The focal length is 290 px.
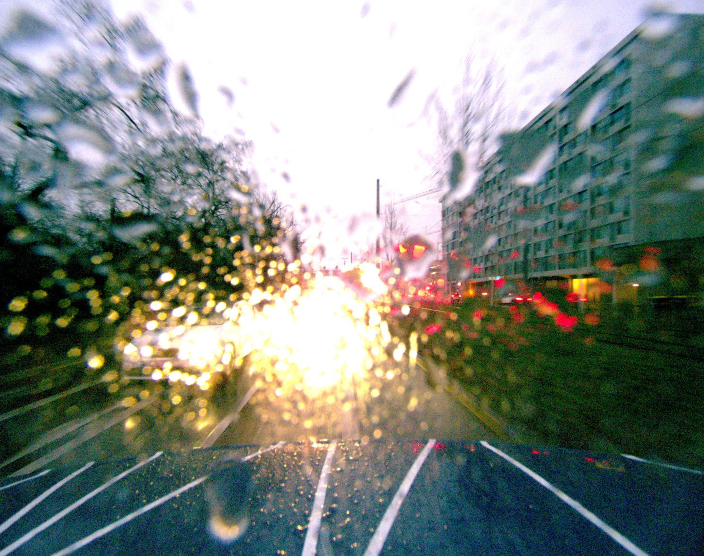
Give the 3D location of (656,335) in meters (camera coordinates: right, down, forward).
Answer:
(10.32, 1.99, 10.48)

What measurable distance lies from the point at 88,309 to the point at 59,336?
1.69m

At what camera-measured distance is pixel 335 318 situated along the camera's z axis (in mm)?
15527

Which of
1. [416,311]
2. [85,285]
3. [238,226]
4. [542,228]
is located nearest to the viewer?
[85,285]

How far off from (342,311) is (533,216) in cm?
5300

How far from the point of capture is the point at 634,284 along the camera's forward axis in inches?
1538

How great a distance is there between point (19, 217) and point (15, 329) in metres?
6.00

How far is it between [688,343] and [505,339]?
5000 mm

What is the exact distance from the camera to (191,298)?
655 inches

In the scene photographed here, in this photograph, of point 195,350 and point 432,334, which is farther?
point 432,334

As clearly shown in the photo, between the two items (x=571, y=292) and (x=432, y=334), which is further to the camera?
(x=571, y=292)

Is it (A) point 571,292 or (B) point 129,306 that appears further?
(A) point 571,292

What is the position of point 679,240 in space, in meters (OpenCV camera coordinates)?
(31.44, -3.50, 30.33)

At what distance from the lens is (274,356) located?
7.71m

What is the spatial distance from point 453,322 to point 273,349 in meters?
9.07

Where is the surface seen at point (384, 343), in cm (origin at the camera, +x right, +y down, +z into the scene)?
(98, 205, 901)

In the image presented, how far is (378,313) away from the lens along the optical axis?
64.5 feet

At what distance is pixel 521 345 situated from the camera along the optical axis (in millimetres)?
8366

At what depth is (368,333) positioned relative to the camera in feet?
37.6

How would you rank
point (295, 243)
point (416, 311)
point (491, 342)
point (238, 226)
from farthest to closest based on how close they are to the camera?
point (295, 243) > point (238, 226) > point (416, 311) > point (491, 342)

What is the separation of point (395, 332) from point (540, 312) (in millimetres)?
14495

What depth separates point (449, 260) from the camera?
1495 inches

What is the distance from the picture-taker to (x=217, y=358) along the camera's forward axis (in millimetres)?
4987
